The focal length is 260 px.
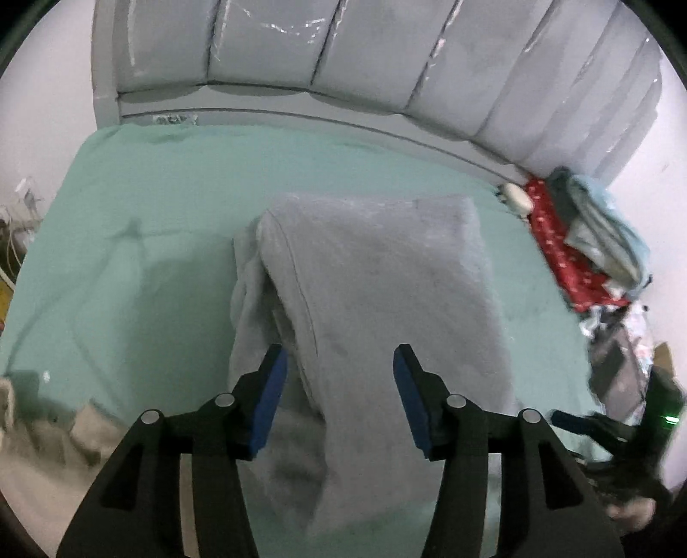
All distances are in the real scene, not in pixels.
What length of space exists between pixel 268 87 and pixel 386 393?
1.356 feet

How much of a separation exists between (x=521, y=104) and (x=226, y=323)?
0.615 meters

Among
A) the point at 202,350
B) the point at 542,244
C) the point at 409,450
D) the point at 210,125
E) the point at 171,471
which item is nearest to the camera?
the point at 171,471

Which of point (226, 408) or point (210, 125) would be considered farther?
point (210, 125)

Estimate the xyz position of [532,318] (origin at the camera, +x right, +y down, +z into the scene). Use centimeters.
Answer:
(32.1, 6.3, 35.7)

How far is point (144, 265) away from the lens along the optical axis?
19.8cm

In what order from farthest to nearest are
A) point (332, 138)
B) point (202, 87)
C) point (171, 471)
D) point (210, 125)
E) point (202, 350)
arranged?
point (332, 138)
point (210, 125)
point (202, 87)
point (202, 350)
point (171, 471)

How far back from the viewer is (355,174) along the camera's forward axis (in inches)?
14.48

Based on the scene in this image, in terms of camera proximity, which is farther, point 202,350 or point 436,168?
point 436,168

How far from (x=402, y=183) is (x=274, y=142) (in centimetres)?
21.4

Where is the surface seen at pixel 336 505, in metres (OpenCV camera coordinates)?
(-0.004, 0.150, 0.129)

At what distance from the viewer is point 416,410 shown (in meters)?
0.080

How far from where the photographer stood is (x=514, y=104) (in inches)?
13.65

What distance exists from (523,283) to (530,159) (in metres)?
0.333

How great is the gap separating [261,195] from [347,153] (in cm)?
18.6

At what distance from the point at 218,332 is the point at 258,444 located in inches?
6.06

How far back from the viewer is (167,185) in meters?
0.247

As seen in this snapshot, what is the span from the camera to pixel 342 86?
0.321 meters

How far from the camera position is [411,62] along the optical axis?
28.8cm

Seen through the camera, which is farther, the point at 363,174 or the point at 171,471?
the point at 363,174

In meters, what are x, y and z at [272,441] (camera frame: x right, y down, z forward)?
(-0.047, 0.109, 0.150)

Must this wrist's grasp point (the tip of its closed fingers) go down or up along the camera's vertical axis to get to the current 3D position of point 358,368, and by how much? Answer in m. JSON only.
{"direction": "down", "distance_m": 0.025}

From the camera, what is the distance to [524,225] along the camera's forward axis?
0.529 m

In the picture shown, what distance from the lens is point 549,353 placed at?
332 millimetres

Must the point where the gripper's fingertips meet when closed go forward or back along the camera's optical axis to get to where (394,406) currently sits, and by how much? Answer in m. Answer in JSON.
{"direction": "forward", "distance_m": 0.034}

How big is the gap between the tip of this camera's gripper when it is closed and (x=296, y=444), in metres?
0.085

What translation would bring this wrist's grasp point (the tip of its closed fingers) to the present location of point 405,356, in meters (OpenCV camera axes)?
(0.025, -0.005, -0.031)
